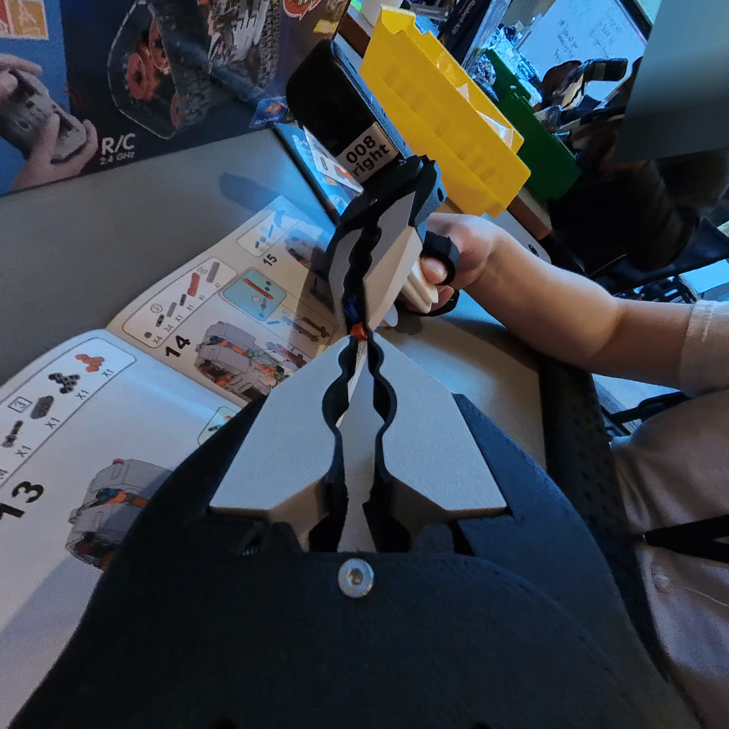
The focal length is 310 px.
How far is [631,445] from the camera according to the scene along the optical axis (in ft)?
1.201

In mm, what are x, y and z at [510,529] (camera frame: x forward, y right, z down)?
(61, 29, 33)

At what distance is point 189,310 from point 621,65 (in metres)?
1.123

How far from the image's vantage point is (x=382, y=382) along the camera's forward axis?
0.333ft

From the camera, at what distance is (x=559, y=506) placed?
0.211 ft

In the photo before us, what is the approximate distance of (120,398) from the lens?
0.408ft

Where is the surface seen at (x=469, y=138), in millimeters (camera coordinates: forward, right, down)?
(431, 149, -319)

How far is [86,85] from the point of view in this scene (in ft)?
0.467

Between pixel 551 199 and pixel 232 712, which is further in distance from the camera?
pixel 551 199

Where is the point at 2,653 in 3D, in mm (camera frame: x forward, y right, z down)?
(89, -106, 84)

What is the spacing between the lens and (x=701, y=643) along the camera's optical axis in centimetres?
24.3

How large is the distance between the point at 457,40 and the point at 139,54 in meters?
1.116

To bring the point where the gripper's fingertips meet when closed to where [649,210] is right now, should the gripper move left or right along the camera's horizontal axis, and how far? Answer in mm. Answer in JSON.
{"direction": "right", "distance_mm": 715}

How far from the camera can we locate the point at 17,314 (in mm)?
131

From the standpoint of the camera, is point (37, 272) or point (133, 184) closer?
point (37, 272)

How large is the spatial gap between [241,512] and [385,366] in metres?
0.063

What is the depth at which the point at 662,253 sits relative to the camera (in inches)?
31.74

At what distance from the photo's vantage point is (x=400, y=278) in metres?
0.163

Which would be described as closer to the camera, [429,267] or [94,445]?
[94,445]

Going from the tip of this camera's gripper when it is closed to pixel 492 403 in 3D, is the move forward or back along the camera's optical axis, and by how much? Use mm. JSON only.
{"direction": "forward", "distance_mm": 151}

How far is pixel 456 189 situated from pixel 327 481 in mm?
537

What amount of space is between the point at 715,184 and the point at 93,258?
3.928 feet

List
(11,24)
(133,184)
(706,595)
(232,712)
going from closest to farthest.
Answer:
(232,712) → (11,24) → (133,184) → (706,595)

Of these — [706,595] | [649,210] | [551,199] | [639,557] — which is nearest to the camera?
[706,595]

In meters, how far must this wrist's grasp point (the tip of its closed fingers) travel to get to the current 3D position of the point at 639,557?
0.361

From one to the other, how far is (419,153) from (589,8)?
365.4 centimetres

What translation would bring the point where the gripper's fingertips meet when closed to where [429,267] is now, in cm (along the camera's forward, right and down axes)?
(3.9, 4.2, -4.6)
